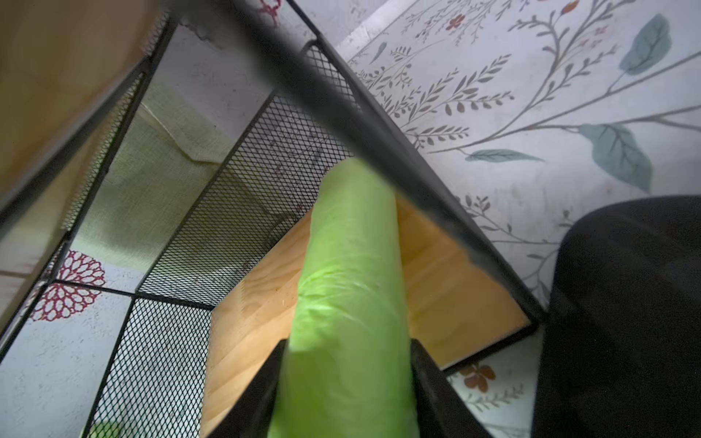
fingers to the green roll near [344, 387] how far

2.5 cm.

